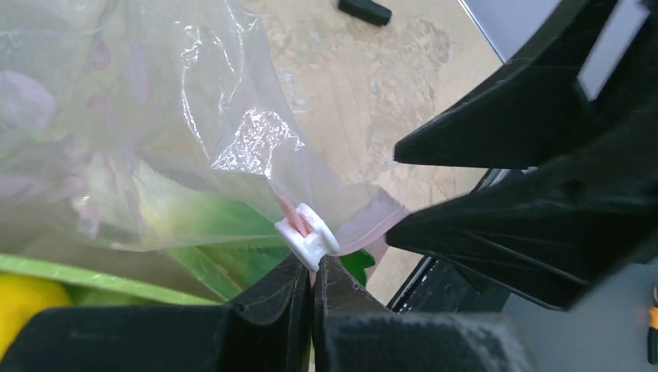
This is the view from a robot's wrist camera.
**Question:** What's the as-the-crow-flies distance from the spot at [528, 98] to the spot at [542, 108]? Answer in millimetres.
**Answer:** 9 millimeters

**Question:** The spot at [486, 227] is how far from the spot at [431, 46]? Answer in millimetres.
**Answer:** 439 millimeters

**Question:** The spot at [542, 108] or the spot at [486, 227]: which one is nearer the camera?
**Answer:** the spot at [486, 227]

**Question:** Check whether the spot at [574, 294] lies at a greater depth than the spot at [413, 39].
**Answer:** no

